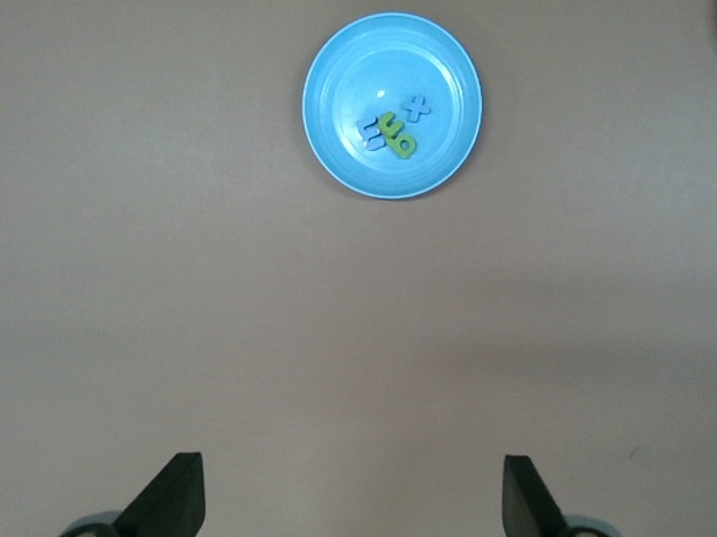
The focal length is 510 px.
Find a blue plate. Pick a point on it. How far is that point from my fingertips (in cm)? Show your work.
Where the fingertips would meet: at (353, 484), depth ≈ 16.4 cm
Blue plate: at (390, 96), depth ≈ 58.0 cm
Forward = object depth - fingertip depth = 58.0 - 16.4 = 41.6 cm
Right of the fingertips ≈ 1.7 cm
Down from the fingertips ≈ -28.5 cm
Distance = √(forward² + right² + down²) = √(41.6² + 1.7² + (-28.5)²) = 50.5 cm
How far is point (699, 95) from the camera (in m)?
0.578
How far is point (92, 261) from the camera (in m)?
0.622
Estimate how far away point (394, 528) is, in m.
0.670
